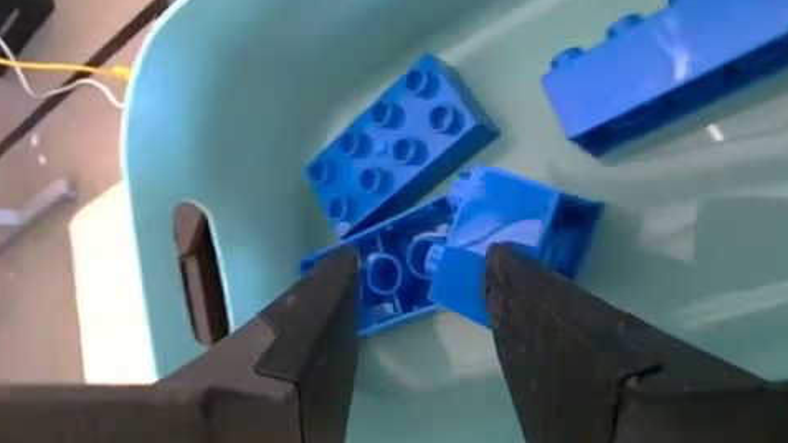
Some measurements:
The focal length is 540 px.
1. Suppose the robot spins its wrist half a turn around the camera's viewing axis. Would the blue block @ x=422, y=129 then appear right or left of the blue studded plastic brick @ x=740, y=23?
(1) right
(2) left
1
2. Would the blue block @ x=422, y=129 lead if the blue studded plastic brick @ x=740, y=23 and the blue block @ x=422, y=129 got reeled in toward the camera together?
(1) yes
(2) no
2
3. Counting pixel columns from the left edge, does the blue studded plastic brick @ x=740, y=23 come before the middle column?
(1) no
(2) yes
1
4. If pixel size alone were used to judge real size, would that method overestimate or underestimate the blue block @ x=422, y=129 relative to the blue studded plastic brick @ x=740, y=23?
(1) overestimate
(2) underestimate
2
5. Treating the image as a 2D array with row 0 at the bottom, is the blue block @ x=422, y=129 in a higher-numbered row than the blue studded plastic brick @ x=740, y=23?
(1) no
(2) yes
1
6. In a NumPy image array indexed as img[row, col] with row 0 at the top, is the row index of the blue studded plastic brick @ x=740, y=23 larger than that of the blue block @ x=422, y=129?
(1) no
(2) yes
1
